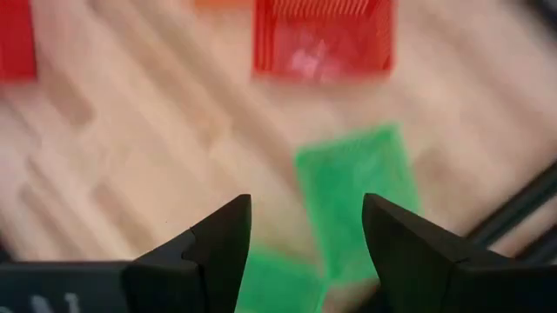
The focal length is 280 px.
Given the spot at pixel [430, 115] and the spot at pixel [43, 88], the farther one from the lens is the spot at pixel [43, 88].
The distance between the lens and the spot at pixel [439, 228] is 3.0 in.
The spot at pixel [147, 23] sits 15.1 in from the camera.
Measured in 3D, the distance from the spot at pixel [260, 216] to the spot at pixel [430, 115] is 9.9 in.
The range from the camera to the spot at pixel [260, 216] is 14.7 in.
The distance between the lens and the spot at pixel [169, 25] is 15.0 in.
